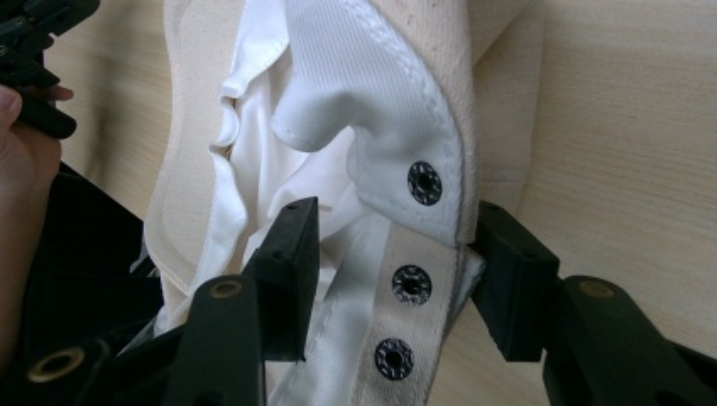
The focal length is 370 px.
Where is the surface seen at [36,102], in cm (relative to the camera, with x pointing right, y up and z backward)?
(-26.0, 8.1, -29.5)

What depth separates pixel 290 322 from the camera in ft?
0.244

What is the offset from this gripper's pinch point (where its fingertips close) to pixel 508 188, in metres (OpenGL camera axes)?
(0.044, 0.011, -0.016)

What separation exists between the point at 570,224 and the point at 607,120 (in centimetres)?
4.0

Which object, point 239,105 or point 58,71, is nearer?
point 239,105

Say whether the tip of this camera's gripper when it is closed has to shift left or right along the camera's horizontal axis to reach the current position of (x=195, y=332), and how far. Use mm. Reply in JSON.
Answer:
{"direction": "left", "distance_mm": 34}

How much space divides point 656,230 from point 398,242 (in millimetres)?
99

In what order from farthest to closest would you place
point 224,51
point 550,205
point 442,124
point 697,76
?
point 224,51
point 550,205
point 697,76
point 442,124

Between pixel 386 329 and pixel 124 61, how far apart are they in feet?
1.154

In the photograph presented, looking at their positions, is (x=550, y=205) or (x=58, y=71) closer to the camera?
(x=550, y=205)

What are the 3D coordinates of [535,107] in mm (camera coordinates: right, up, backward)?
(64, 34, -131)

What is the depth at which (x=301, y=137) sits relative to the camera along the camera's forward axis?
0.098 meters

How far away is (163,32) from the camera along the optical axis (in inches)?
11.25

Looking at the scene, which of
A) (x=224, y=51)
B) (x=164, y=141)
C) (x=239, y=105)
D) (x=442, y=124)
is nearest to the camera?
(x=442, y=124)

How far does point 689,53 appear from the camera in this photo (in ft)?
0.383

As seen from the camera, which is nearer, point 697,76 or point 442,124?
point 442,124

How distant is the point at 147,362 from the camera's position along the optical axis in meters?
0.061

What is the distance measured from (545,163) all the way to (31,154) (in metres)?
0.380

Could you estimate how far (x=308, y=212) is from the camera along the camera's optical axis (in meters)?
0.095

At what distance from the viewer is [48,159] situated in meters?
0.320

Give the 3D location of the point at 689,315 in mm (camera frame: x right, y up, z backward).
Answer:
(113, -39, -125)

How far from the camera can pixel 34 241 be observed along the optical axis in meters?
0.348

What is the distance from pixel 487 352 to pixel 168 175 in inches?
9.15

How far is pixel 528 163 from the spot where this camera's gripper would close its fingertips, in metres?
0.065

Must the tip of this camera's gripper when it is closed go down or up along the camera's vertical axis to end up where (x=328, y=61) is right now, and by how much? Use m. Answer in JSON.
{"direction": "up", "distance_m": 0.037}

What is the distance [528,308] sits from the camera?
0.238 feet
